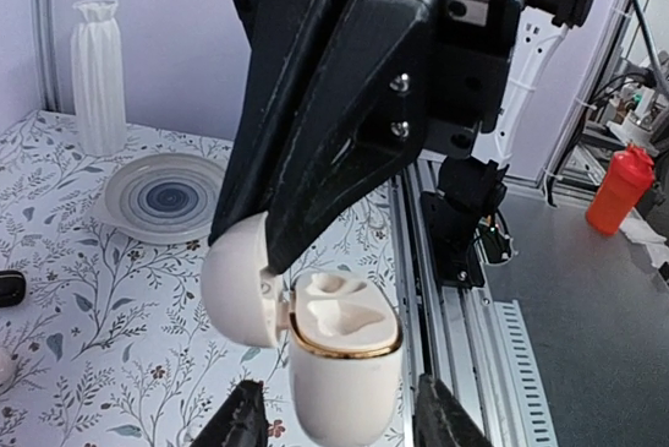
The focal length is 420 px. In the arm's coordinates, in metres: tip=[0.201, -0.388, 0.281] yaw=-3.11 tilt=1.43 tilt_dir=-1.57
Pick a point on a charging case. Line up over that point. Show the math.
Charging case: at (341, 323)
Spot straight below the gripper: (340, 397)
Gap right in the picture ≈ -0.004 m
Gap up in the picture ≈ 0.005 m
Picture right, in the arm's axes = (cos(yaw), sin(yaw)) = (cos(-3.11), sin(-3.11)) = (-1.000, -0.032)
Picture up, in the arm's axes = (-sin(yaw), cos(yaw)) = (0.032, -1.000)
Move = gap right × picture right + gap up × picture up = -0.004 × (-1.000, -0.032) + 0.005 × (0.032, -1.000) = (0.004, -0.005) m
Target = tip + move = (0.201, -0.388) + (0.004, -0.005) = (0.205, -0.393) m
Length of the move = √(0.004² + (-0.005)²) = 0.006 m
Already lined up (within 0.02 m)? 0.006 < 0.02, so yes
